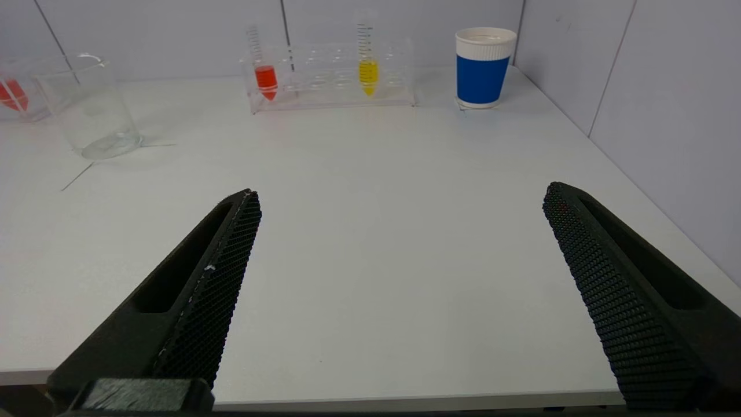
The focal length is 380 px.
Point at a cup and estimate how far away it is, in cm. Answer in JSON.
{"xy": [484, 44], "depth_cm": 46.1}
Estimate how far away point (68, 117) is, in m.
0.42
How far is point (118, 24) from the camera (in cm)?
63.0
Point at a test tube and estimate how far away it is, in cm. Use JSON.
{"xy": [266, 79], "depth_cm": 52.7}
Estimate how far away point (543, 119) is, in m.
0.49
